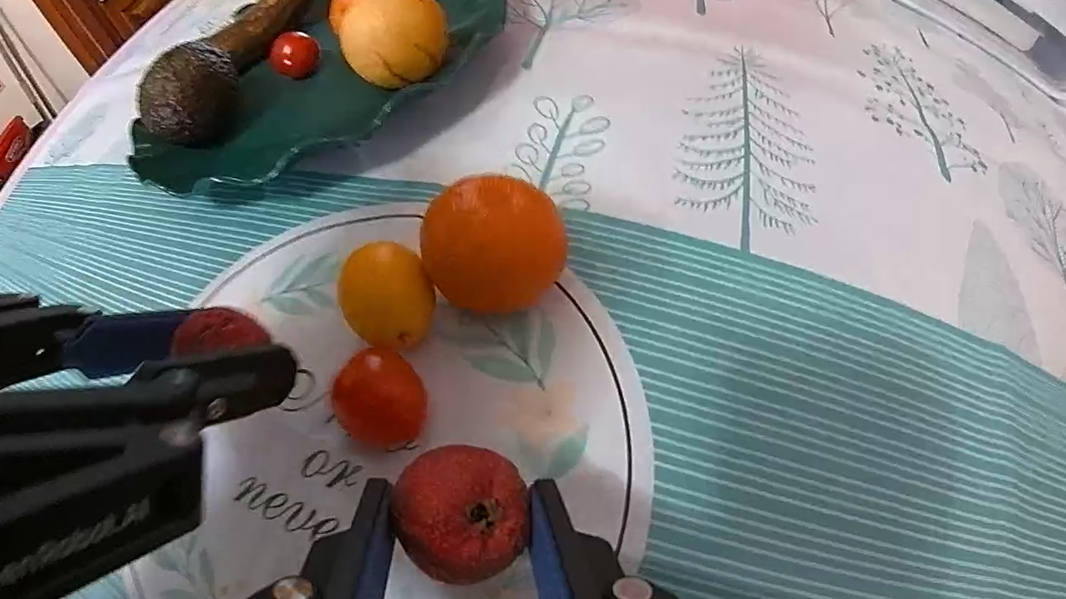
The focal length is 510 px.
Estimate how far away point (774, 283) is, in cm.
15.2
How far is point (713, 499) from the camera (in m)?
0.130
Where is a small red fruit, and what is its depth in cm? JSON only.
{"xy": [459, 500], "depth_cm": 10.4}
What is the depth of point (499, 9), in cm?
21.4
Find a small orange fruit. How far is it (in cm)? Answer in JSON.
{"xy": [492, 236], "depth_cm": 13.9}
